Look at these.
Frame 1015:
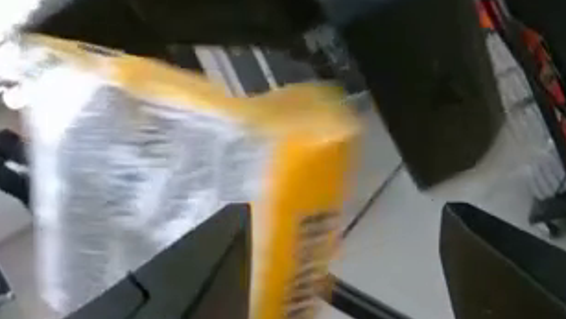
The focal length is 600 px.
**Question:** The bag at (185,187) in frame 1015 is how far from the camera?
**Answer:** 0.132 m from the camera.

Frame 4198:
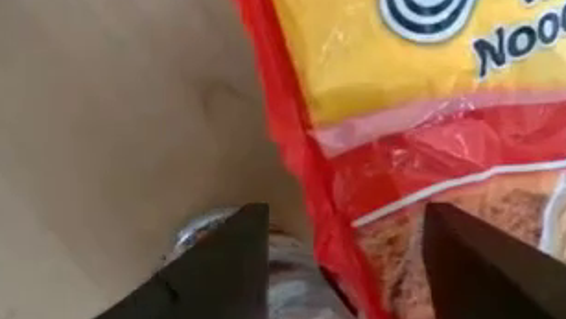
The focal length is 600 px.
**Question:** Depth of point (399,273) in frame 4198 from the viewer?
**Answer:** Close to 0.107 m.

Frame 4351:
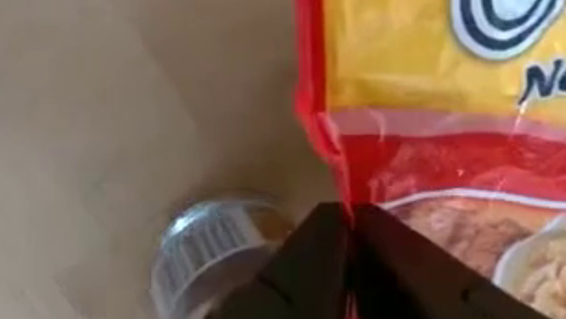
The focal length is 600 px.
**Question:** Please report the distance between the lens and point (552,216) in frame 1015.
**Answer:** Its depth is about 2.613 m.

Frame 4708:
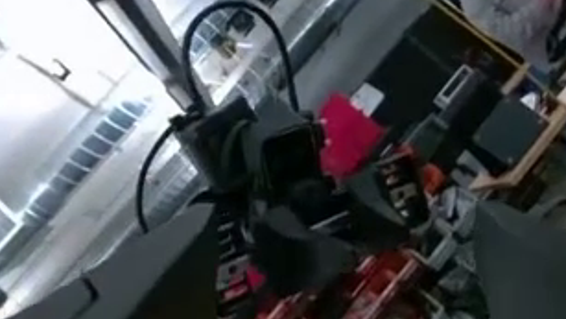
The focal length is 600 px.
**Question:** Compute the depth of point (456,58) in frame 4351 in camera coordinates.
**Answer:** About 0.099 m from the camera.

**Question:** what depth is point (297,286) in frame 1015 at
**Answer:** Point (297,286) in frame 1015 sits about 0.128 m away.

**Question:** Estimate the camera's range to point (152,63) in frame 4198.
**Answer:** Its depth is about 0.148 m.

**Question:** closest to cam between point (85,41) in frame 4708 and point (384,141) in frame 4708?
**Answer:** The nearer one is point (384,141) in frame 4708.

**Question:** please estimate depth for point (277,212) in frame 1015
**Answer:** Somewhere near 0.119 m.

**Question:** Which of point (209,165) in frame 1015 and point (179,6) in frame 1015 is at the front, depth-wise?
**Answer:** Looks like point (209,165) in frame 1015.

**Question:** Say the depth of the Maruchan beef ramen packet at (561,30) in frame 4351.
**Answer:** The camera is 0.104 m from the Maruchan beef ramen packet at (561,30) in frame 4351.

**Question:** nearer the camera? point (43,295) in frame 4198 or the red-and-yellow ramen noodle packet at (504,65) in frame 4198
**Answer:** That's the red-and-yellow ramen noodle packet at (504,65) in frame 4198.

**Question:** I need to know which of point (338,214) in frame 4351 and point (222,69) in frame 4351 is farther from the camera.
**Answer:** Point (222,69) in frame 4351.

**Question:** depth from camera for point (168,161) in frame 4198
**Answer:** I'd estimate 0.154 m.

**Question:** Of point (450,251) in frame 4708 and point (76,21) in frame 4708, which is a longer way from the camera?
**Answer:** Point (76,21) in frame 4708 lies farther out.

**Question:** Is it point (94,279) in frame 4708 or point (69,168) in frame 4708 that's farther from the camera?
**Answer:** I'd go with point (69,168) in frame 4708.

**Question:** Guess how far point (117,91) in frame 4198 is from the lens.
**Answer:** Depth: 0.146 m.

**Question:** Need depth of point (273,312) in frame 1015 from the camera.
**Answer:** 0.129 m.

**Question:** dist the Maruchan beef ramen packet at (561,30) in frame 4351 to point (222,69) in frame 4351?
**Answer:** Close to 0.076 m.

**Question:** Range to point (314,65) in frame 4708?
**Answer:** Roughly 4.768 m.

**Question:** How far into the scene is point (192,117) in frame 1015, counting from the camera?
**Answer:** About 0.129 m.

